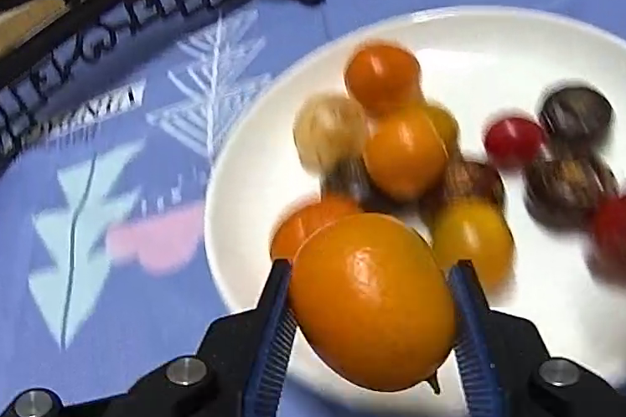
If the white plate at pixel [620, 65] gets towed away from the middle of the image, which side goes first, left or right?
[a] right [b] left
a
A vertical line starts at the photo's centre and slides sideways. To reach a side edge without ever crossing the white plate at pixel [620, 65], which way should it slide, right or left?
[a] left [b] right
a
